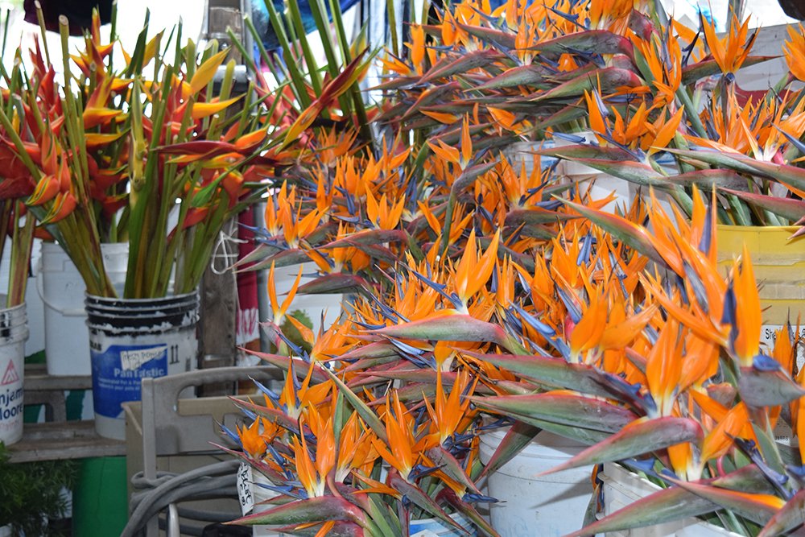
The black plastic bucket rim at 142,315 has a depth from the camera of 11.4 ft.
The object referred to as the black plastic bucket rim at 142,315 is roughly 1.0 ft long.
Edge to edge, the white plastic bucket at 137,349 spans 1.0 ft.
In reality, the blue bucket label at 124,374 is 0.6 ft wide.
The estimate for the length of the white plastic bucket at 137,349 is 1.4 ft.
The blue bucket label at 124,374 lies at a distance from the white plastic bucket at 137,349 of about 0.3 ft.
